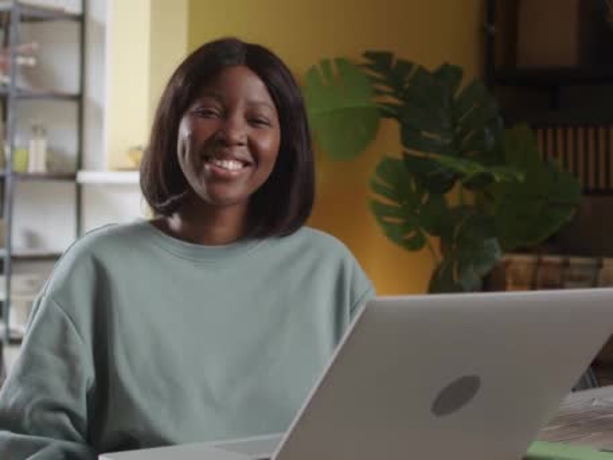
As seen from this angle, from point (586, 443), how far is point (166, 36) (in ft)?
8.30

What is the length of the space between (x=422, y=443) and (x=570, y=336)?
6.9 inches

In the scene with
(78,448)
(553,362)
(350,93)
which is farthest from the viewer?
(350,93)

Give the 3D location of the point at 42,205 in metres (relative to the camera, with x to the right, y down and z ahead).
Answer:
(-1.24, -0.12, 5.97)

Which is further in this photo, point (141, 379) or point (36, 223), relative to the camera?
point (36, 223)

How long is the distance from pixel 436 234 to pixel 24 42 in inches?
104

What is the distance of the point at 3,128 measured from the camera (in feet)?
20.1

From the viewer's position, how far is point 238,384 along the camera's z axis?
1.52 meters

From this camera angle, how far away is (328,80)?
4109 millimetres

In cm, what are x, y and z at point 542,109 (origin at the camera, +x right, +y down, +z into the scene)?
(94, -48, 514)

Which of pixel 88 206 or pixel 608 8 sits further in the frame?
pixel 88 206

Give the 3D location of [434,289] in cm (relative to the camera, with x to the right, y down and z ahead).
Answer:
(41, 19, 409)

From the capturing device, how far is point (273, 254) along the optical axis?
1634mm

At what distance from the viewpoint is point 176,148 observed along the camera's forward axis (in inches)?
64.0

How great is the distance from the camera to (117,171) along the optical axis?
17.5 feet

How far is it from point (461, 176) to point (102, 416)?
281 cm

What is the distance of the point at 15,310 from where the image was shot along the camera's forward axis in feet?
18.6

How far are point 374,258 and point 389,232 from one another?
0.95ft

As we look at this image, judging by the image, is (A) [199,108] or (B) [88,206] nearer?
(A) [199,108]

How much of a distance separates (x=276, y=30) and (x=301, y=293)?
257 cm

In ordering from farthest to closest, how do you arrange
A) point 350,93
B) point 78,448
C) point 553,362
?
point 350,93, point 78,448, point 553,362

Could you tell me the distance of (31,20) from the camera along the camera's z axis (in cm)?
600

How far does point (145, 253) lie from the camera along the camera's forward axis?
1.55m
